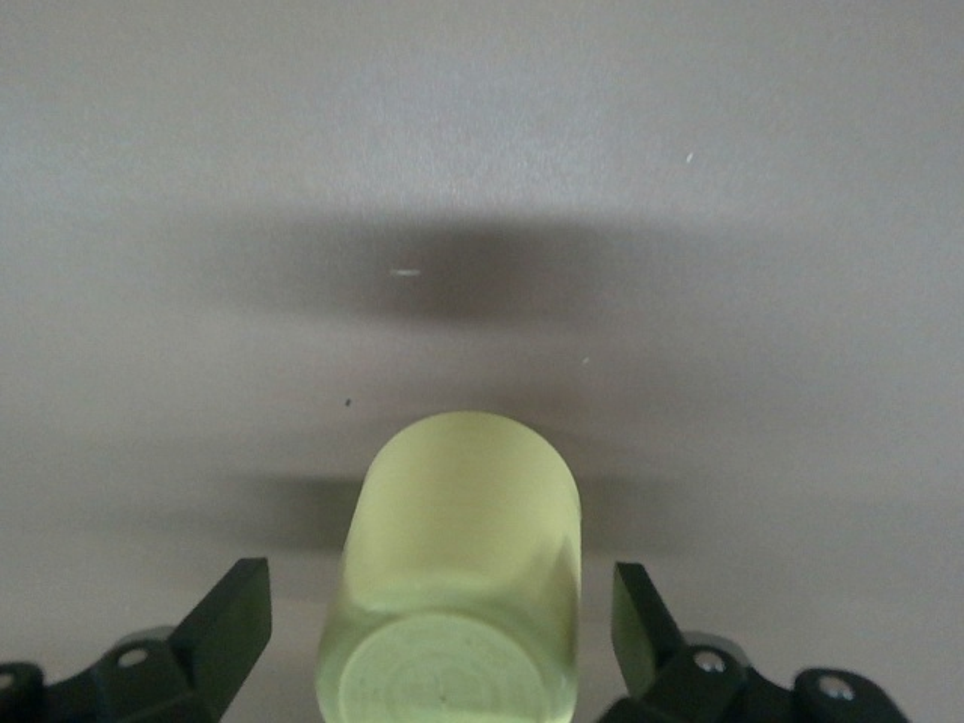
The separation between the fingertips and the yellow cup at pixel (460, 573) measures 4.8 cm.
